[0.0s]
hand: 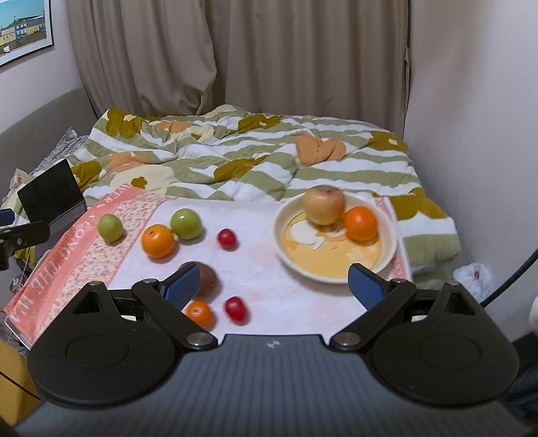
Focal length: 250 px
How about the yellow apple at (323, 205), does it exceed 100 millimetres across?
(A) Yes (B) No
B
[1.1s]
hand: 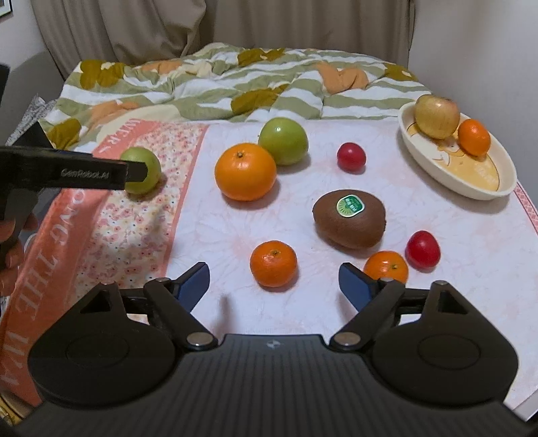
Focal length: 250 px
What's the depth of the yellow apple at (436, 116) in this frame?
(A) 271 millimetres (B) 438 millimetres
A
